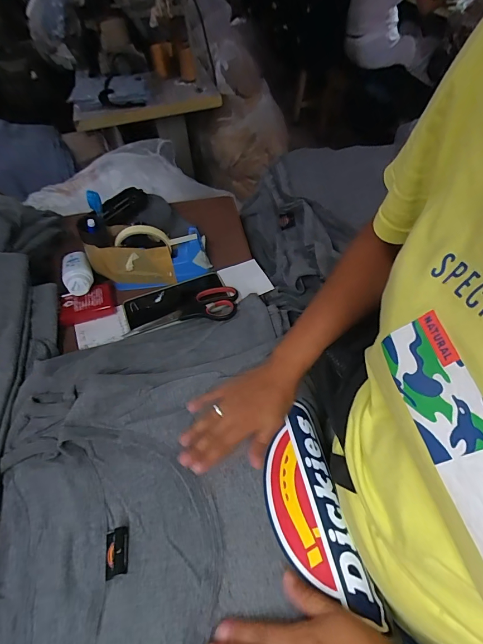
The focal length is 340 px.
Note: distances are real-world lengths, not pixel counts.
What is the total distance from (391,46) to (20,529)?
2449mm

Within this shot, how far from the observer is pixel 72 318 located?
1.758 ft

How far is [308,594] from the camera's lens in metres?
0.318

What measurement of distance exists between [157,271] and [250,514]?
0.383m

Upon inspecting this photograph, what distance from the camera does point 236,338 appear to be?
1.624ft

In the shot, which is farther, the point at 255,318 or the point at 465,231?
the point at 255,318

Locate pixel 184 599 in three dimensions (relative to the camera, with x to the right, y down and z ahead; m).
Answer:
(-0.054, 0.264, 0.327)

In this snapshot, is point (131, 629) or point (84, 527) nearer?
point (131, 629)

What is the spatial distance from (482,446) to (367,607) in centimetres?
26.2

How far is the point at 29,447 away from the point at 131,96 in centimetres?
120.9

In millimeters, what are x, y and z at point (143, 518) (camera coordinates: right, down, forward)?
(-104, 208, 364)

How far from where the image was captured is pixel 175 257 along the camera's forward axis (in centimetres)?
57.6

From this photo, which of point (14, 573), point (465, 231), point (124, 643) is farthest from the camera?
point (14, 573)

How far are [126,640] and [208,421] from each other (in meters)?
0.208

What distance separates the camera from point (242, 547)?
354 mm

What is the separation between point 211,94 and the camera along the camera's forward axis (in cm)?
126.1

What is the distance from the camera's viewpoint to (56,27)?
54.23 inches

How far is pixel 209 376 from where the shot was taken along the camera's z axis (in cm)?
45.8

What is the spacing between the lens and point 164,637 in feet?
1.009

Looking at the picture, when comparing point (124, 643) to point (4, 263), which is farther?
point (4, 263)

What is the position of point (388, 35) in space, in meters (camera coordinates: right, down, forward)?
(0.760, -1.481, 1.779)

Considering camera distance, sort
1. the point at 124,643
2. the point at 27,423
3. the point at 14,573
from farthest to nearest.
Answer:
1. the point at 27,423
2. the point at 14,573
3. the point at 124,643

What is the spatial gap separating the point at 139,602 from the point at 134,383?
225 millimetres
